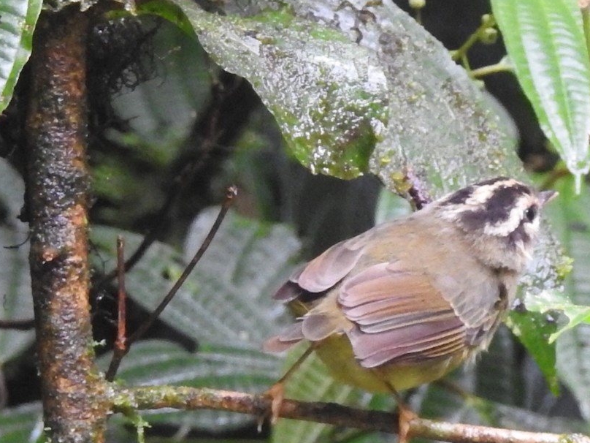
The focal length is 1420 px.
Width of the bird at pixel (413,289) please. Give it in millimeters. Something like 59 mm.
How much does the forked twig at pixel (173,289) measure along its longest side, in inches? Around 2.7 in long.
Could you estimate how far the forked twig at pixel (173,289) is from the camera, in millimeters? The forked twig at pixel (173,289) sits about 418 mm away.
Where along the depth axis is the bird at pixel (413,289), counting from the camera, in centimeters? 52.6 cm from the camera.
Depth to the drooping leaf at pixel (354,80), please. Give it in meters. Roughly 0.419 m.
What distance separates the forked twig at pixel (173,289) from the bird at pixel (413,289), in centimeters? About 12.8 cm, straight-line.
